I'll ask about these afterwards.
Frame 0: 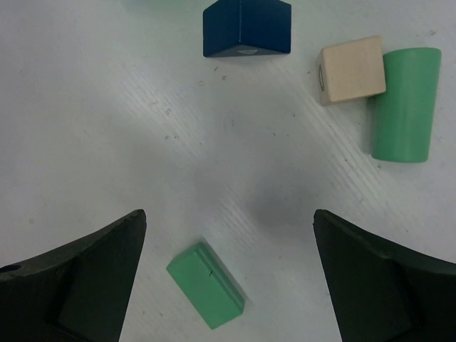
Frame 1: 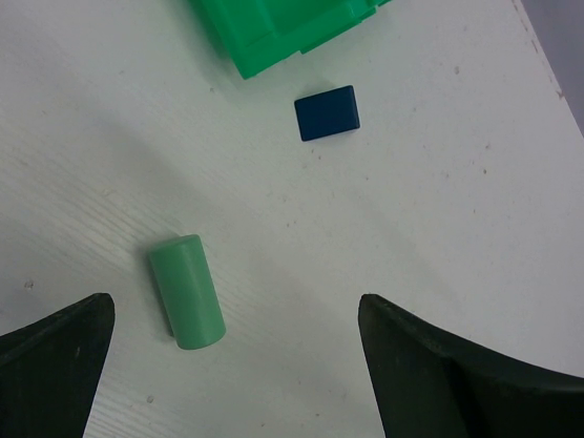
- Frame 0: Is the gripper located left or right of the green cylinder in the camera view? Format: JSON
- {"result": "left"}
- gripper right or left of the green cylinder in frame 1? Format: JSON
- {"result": "right"}
